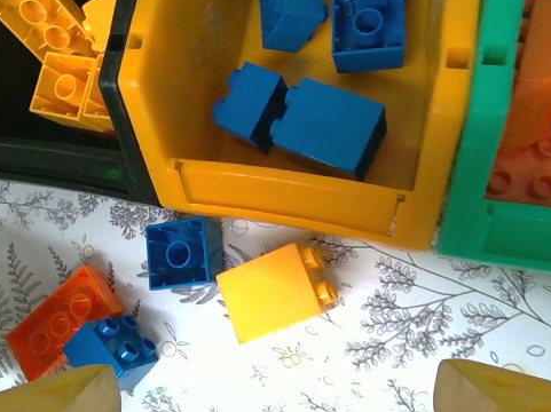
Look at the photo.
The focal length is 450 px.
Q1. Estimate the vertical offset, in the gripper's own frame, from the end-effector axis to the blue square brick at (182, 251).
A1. 3.8cm down.

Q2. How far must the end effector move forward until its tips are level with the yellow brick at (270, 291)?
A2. 8.7cm.

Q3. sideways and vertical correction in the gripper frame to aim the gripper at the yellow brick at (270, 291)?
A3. 0.1cm to the left, 3.8cm down.

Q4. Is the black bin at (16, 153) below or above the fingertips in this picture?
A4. Above.

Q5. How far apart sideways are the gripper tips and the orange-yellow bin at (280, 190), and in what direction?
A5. 0.3cm to the right.

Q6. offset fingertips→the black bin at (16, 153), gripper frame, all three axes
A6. 12.9cm to the left, 0.4cm up, 14.8cm forward.

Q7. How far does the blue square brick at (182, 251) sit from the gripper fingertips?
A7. 13.4cm.

